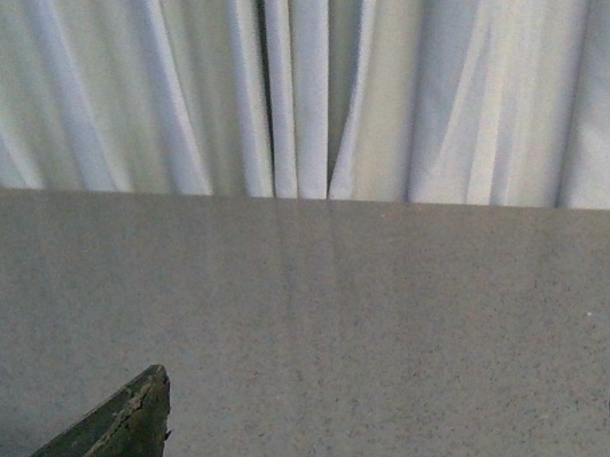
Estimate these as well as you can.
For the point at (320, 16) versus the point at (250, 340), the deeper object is the point at (320, 16).
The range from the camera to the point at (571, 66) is 57 cm.
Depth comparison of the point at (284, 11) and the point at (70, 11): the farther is the point at (70, 11).
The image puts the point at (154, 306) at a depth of 53 cm.
